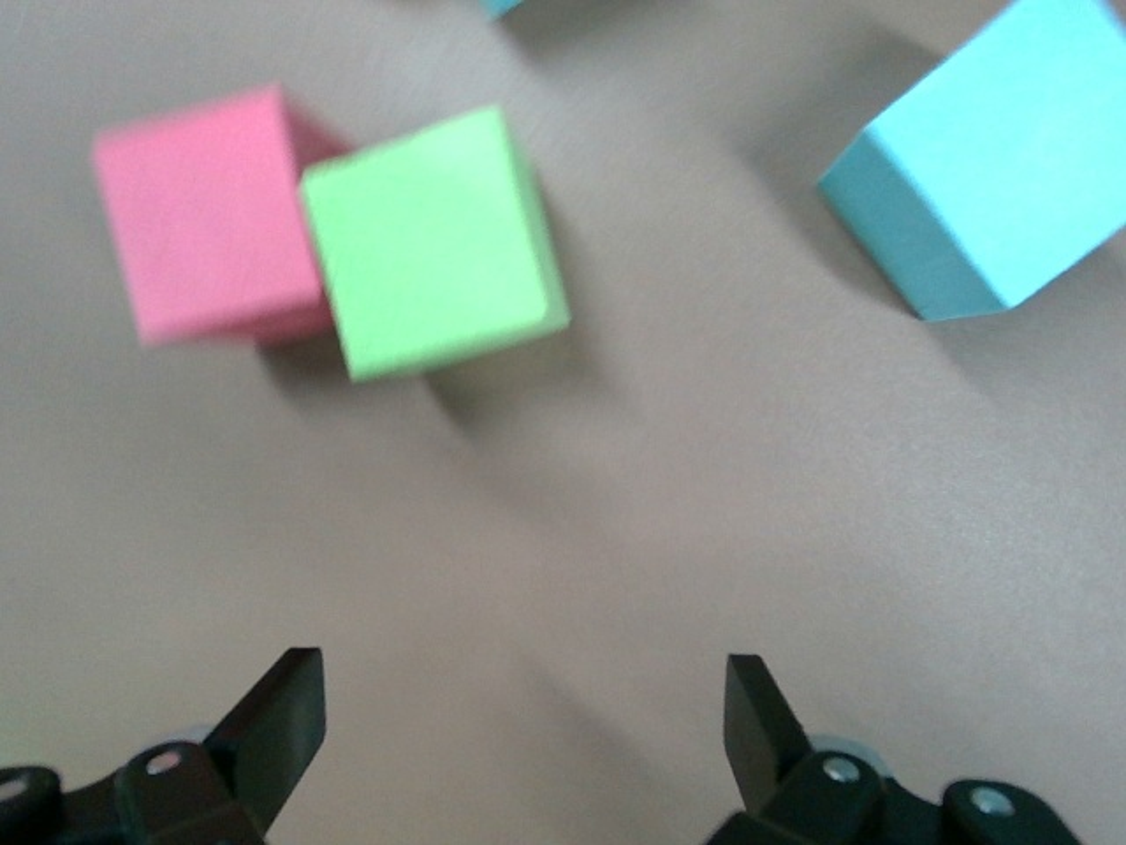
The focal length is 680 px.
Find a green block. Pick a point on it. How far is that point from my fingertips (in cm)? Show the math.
Where the fingertips would meet: at (525, 688), depth ≈ 16.4 cm
Green block: at (428, 224), depth ≈ 19.1 cm
Forward = object depth - fingertip depth = 19.1 - 16.4 = 2.7 cm
Right of the fingertips ≈ -2.9 cm
Down from the fingertips ≈ -12.0 cm
Straight-line distance = sqrt(forward^2 + right^2 + down^2) = sqrt(2.7^2 + (-2.9)^2 + (-12.0)^2) = 12.6 cm
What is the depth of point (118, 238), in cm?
20.3
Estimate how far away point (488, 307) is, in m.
0.19
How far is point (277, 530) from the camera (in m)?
0.27
